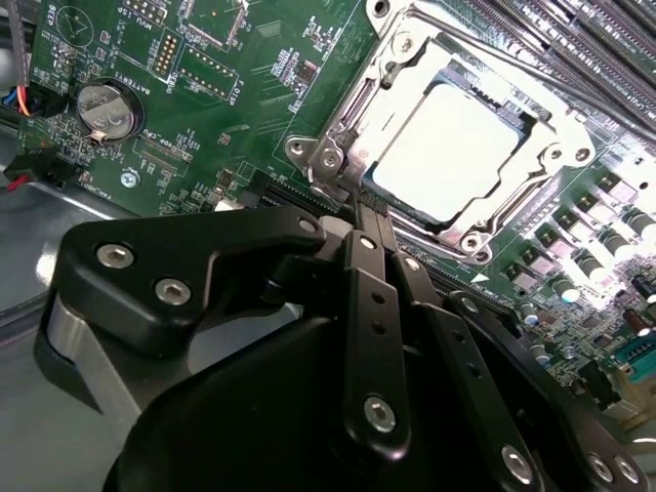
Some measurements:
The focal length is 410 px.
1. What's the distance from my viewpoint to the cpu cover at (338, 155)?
Roughly 0.150 m from the viewpoint.
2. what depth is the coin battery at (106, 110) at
Somewhere near 0.144 m.
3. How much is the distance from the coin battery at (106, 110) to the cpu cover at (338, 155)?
It's about 0.085 m.
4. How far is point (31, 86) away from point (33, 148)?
Straight line: 0.029 m.
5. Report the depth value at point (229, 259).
That's 0.093 m.
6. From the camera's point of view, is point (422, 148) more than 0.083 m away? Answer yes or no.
Yes
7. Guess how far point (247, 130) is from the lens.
Point (247, 130) sits about 0.153 m away.
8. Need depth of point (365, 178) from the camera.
Estimated at 0.156 m.
